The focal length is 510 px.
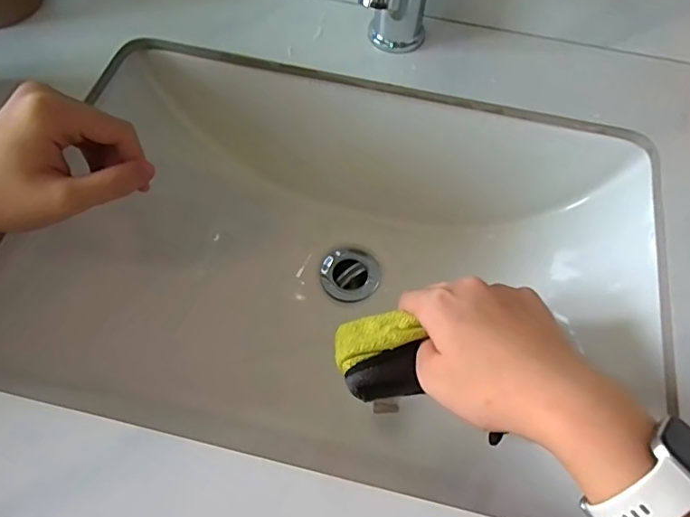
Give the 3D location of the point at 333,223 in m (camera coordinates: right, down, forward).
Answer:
(-0.012, -0.035, 0.515)

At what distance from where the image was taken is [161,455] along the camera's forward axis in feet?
0.881

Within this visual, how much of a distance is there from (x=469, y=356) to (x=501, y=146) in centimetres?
27.4

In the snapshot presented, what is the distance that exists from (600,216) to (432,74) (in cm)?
18.5

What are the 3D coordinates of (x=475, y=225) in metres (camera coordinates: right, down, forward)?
(0.132, -0.033, 0.511)

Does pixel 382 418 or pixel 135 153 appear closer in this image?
pixel 135 153

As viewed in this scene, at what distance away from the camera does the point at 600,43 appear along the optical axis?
43.2 centimetres

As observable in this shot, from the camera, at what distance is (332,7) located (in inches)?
17.63

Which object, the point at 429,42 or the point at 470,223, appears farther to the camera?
the point at 470,223

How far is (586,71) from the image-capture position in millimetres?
427

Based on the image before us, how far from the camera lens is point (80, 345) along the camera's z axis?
1.172ft

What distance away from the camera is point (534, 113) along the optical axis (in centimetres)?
41.1

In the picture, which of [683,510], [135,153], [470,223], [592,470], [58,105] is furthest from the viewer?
[470,223]

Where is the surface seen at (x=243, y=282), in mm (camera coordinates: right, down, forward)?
(-85, 21, 428)

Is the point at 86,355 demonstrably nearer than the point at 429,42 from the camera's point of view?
Yes

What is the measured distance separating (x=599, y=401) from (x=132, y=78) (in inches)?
16.42

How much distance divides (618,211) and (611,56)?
13.5 cm

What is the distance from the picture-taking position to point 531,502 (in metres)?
0.360

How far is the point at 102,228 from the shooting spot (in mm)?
356

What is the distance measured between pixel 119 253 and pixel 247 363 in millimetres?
131

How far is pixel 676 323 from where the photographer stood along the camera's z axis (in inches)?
12.30

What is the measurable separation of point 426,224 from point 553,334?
25.2 centimetres

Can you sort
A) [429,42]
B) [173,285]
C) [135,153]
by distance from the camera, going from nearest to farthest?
[135,153]
[173,285]
[429,42]
